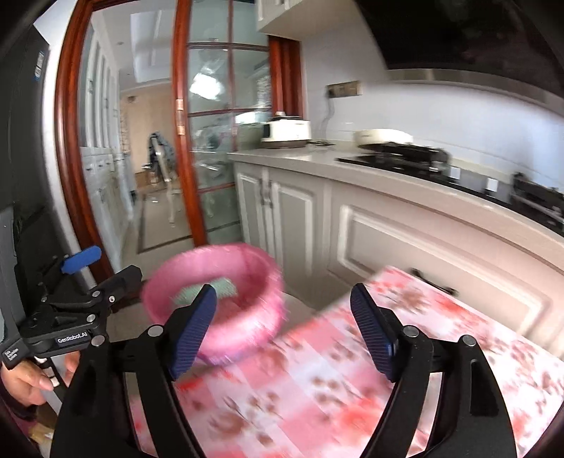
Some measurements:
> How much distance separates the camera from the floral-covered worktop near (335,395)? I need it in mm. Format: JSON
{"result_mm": 220}
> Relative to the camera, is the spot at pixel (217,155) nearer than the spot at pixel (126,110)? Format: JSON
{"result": true}
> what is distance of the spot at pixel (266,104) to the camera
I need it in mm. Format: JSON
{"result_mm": 1340}
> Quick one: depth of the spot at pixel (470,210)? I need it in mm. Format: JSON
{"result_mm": 279}
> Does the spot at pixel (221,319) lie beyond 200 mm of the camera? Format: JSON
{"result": true}
